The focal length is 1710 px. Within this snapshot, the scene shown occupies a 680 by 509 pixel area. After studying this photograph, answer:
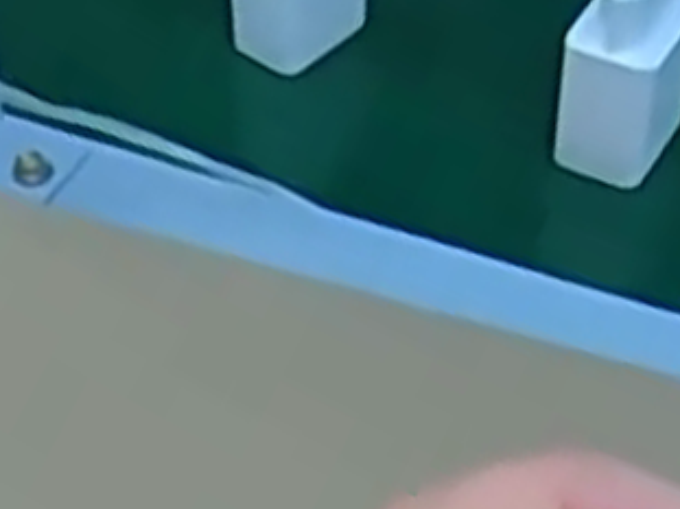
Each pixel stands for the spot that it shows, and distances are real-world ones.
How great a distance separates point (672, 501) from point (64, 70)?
2.139ft

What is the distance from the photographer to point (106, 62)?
82.1cm

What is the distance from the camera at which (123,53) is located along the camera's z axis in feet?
2.698

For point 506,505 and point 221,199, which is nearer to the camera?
point 506,505

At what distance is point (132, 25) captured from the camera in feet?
2.702

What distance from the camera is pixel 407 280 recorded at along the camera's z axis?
46.0 cm

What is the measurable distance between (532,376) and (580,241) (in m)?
0.102

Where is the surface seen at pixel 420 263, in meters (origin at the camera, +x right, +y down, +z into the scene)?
(0.022, 0.002, 0.469)

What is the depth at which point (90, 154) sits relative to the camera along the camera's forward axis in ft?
1.614

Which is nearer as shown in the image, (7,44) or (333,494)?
(333,494)

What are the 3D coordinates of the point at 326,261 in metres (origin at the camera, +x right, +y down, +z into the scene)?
(-0.004, 0.002, 0.465)

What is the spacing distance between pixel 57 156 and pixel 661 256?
0.186m

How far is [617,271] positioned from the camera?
0.535m

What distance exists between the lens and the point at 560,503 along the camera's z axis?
0.201m

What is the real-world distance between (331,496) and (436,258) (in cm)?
7.2

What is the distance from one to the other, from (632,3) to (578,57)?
26 millimetres

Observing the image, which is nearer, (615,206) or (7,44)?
(615,206)

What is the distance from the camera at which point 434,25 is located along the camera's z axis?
63.9 cm

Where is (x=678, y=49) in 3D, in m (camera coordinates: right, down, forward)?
(0.094, -0.057, 0.482)

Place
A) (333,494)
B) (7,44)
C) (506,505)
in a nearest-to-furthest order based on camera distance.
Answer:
(506,505), (333,494), (7,44)

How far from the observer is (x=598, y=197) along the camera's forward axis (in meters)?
0.539

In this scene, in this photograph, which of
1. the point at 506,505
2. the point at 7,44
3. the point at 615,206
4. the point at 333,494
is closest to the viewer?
the point at 506,505

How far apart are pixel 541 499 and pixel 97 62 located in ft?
2.123
